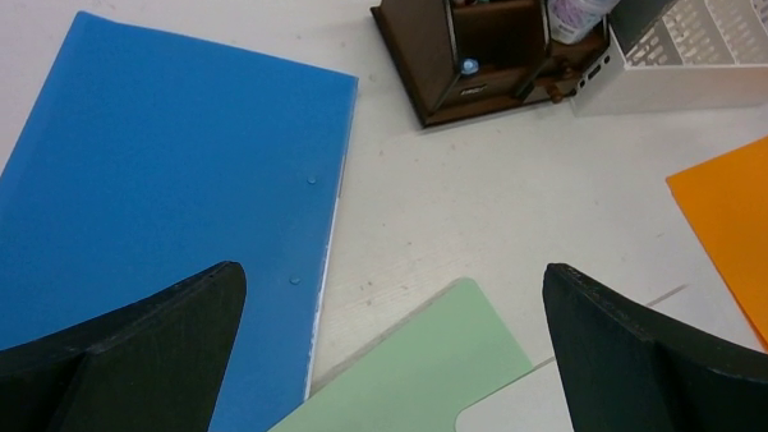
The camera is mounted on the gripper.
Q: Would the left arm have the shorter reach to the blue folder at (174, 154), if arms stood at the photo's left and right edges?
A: yes
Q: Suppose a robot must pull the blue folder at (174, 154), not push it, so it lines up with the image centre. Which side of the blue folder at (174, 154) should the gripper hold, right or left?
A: right
